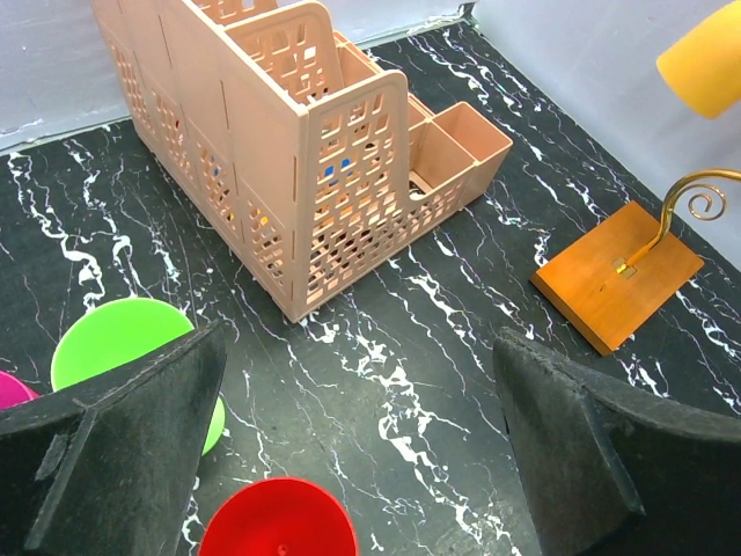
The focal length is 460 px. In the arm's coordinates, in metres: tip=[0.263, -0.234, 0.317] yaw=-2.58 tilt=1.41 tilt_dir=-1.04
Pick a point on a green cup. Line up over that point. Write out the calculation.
Green cup: at (130, 327)
Going straight down, the gripper lands at: (304, 473)
Error right in the image ≈ -0.126 m
Error up in the image ≈ 0.065 m
Image right, in the arm's axes = (cos(yaw), sin(yaw)) = (cos(-2.58), sin(-2.58)) = (-0.846, -0.533)
Image up, in the arm's axes = (-sin(yaw), cos(yaw)) = (0.533, -0.846)
Move = error right × image right + error up × image up = -0.126 × (-0.846, -0.533) + 0.065 × (0.533, -0.846) = (0.141, 0.012) m
New position = tip + move = (0.263, -0.234) + (0.141, 0.012) = (0.404, -0.222) m
Distance to move = √(0.141² + 0.012²) = 0.142 m
Lined up before the move (within 0.02 m)? 0.142 ≥ 0.02, so no
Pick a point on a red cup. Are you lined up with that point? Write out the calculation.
Red cup: at (281, 516)
Going straight down, the gripper lands at: (304, 473)
Error right in the image ≈ -0.017 m
Error up in the image ≈ -0.040 m
Image right, in the arm's axes = (cos(yaw), sin(yaw)) = (cos(-2.58), sin(-2.58)) = (-0.846, -0.533)
Image up, in the arm's axes = (-sin(yaw), cos(yaw)) = (0.533, -0.846)
Move = error right × image right + error up × image up = -0.017 × (-0.846, -0.533) + (-0.040) × (0.533, -0.846) = (-0.007, 0.043) m
New position = tip + move = (0.263, -0.234) + (-0.007, 0.043) = (0.256, -0.191) m
Distance to move = √((-0.007)² + 0.043²) = 0.044 m
Lined up (within 0.02 m)? 0.044 ≥ 0.02, so no
